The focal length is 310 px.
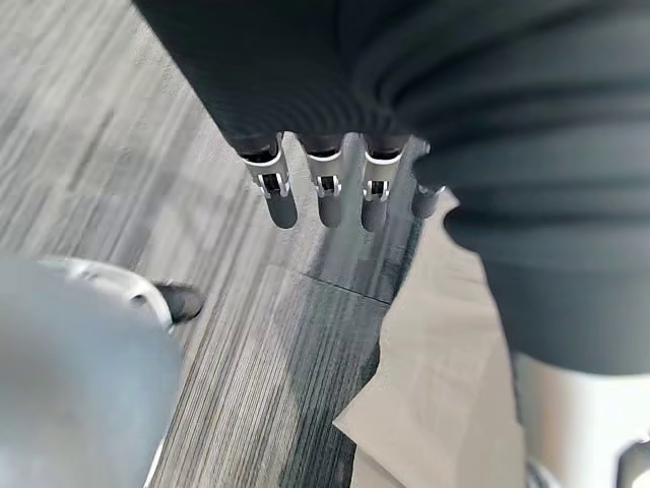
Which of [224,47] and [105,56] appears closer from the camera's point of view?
[224,47]

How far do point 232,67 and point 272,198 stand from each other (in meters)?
0.089

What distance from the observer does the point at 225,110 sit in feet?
0.275

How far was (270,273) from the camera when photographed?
1.950ft

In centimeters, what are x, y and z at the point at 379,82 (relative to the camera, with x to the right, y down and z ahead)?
(0.9, -3.4, 6.1)

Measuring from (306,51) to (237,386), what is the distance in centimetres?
59.5

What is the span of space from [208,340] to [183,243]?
18.4 centimetres

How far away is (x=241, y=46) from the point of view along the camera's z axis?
63mm

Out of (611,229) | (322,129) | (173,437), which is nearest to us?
(611,229)

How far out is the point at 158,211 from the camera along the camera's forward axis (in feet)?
1.837

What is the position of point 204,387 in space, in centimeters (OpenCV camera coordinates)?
(-23.0, 23.9, 55.0)

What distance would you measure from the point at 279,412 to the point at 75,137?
2.010 ft

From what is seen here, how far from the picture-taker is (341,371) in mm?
589

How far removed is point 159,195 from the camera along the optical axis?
1.846 feet

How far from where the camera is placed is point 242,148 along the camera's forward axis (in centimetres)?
11.8

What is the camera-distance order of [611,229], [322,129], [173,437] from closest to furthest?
[611,229]
[322,129]
[173,437]

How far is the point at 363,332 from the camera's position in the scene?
606 mm

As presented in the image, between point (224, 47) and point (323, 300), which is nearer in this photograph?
point (224, 47)

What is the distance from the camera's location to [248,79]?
72 mm

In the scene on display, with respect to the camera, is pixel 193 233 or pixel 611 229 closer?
pixel 611 229

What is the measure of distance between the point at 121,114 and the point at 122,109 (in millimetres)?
10

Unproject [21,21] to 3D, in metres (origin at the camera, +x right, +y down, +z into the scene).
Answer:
(-0.582, -0.432, 0.553)

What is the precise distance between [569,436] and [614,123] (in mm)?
58
